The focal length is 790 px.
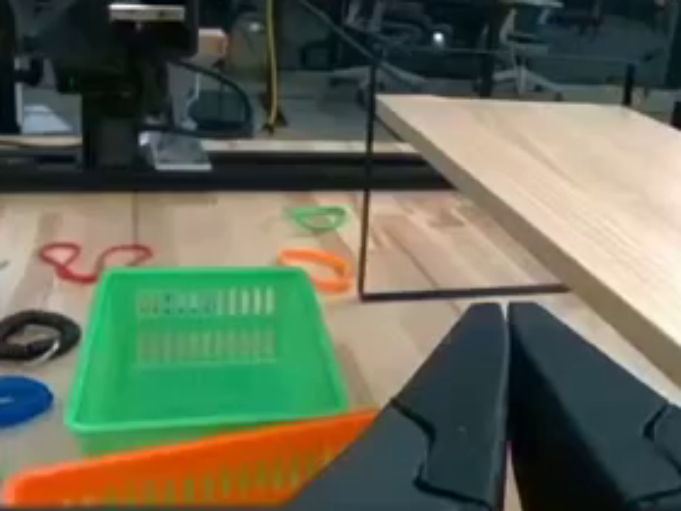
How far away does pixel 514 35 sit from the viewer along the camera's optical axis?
448.0 cm

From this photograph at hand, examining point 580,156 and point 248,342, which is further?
point 248,342

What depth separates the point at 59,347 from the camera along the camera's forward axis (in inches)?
18.77

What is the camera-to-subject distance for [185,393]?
0.446m

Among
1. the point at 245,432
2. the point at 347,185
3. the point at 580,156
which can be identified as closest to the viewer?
the point at 245,432

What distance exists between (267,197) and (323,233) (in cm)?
10.1

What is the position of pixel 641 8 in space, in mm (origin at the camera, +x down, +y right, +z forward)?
(-1498, 1818, 4530)

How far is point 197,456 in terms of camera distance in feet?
1.017

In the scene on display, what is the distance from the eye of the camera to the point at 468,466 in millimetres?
64

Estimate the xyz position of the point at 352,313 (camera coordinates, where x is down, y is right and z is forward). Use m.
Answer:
(0.039, 0.010, 0.551)

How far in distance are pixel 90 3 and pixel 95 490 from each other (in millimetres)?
356

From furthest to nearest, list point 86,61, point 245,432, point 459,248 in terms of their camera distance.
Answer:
point 459,248, point 86,61, point 245,432

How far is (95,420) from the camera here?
36.1 centimetres

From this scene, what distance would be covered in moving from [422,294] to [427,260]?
6.7cm

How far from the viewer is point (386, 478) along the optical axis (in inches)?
2.46

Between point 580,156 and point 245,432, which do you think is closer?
point 245,432

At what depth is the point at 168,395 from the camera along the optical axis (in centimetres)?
44.3

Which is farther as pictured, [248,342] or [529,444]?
[248,342]

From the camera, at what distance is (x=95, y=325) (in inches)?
15.67

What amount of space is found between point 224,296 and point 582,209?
218mm

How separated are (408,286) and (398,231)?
11.7 centimetres

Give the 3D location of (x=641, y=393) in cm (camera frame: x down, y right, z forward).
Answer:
(1.3, 2.9, 7.5)

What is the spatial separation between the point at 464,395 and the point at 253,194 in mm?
699
